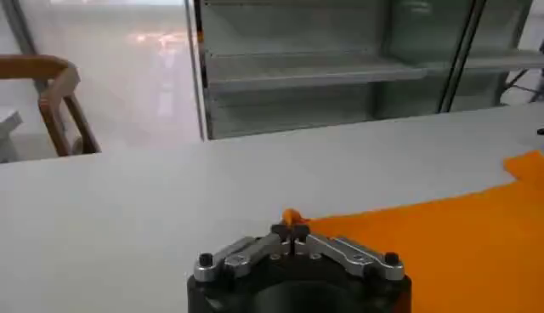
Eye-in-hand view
What's the range from the camera to point (113, 27), in meters? Digits only. 1.28
Compute the depth of point (432, 210) in camera coordinates. Answer in meters. Digits only. 0.29
Determine whether point (31, 91) is located at a distance greater than 0.81 metres from the camera. yes
Give the depth of point (78, 109) relative to the camera. Answer in meters. Digits only. 1.04
Please tell me whether point (497, 128) or point (129, 65) is farther from the camera. point (129, 65)
Depth estimate for point (19, 88), please. Answer in meters. Digits only. 1.28
